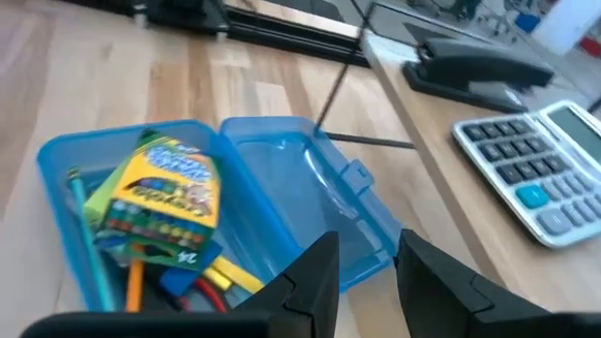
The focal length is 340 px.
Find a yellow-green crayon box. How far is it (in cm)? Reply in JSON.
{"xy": [161, 210], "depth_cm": 23.2}
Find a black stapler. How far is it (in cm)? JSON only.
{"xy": [460, 63], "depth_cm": 30.7}
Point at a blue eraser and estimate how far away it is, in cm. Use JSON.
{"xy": [178, 278], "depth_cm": 24.7}
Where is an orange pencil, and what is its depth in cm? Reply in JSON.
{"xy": [134, 289], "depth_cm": 22.7}
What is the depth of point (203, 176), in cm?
28.4
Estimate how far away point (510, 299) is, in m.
0.06
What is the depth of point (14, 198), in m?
0.26
